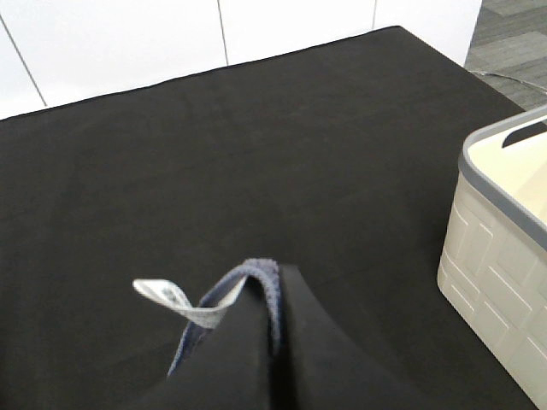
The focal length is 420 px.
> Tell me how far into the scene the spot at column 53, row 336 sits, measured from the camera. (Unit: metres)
around 0.516 m
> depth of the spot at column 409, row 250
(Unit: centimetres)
around 57.8 cm
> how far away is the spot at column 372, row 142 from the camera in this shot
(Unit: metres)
around 0.750 m
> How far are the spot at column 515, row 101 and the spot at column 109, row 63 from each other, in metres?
around 1.895 m
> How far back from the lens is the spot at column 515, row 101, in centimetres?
around 203.6 cm
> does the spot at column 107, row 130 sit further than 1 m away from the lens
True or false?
false
